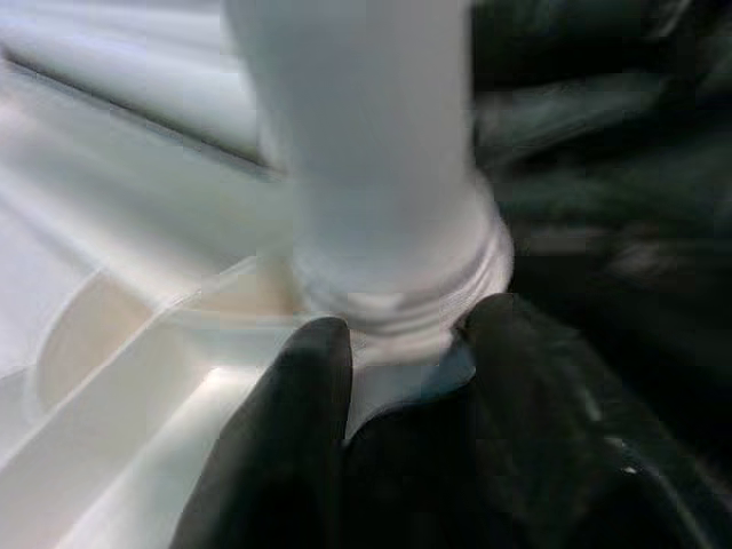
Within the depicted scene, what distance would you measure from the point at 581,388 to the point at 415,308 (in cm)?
3.7

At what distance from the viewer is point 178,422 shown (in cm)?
12.5

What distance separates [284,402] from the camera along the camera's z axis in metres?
0.066

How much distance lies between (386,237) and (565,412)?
0.043m

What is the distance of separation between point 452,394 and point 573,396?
0.038m

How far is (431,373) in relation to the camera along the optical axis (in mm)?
97

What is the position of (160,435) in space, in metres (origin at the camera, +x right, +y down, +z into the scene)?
(-0.057, 0.043, 0.125)

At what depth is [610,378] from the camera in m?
0.063

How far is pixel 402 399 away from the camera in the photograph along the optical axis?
0.099m

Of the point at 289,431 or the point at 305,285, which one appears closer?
the point at 289,431

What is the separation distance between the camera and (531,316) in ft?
0.257

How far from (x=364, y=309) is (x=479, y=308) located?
0.077 feet

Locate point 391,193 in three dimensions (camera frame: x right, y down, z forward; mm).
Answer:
(3, -14, 81)

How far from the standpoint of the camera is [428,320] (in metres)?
0.093

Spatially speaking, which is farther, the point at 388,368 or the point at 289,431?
the point at 388,368

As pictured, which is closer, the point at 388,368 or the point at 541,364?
the point at 541,364

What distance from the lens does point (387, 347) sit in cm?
9.6

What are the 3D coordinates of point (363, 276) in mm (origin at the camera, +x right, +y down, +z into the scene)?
(-2, 0, 93)

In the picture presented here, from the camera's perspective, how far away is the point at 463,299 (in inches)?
3.60
